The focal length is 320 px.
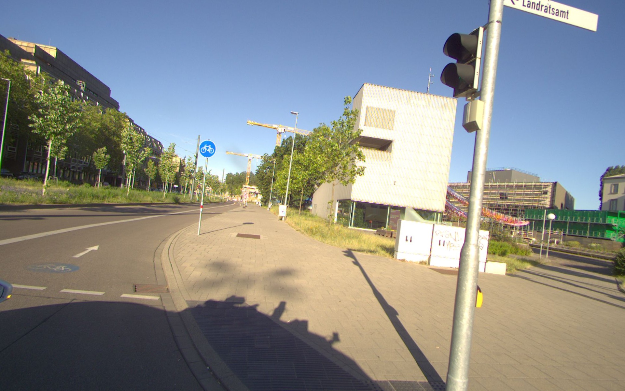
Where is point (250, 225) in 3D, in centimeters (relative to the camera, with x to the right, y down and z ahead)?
(-364, 118, 1840)

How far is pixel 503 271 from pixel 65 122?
20.0 meters

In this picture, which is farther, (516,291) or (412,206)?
(412,206)

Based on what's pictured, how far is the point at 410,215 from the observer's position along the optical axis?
31.3m

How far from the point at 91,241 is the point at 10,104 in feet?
174

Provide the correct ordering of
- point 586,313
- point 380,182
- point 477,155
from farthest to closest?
1. point 380,182
2. point 586,313
3. point 477,155

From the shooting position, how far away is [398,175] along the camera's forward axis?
1226 inches

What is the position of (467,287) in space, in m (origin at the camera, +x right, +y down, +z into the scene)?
(3.81, 2.00, 7.98)

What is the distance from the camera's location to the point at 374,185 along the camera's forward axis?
30.9 m

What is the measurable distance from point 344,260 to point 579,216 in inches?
3348

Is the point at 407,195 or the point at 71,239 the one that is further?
the point at 407,195

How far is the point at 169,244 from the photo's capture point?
866cm

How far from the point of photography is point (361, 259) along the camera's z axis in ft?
33.9

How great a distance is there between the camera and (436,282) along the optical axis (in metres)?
8.23

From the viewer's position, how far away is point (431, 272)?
9604 millimetres

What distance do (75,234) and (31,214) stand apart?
164 inches

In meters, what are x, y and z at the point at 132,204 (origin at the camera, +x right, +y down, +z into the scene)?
(-12.78, 0.01, 22.63)

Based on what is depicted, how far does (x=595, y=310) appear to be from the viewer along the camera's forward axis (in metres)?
7.28

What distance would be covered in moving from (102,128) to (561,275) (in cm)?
7946

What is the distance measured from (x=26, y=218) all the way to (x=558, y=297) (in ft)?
50.6

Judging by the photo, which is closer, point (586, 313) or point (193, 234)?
point (586, 313)

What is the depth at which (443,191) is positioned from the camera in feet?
104

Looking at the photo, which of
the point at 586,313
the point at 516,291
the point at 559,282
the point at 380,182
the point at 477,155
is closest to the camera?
the point at 477,155
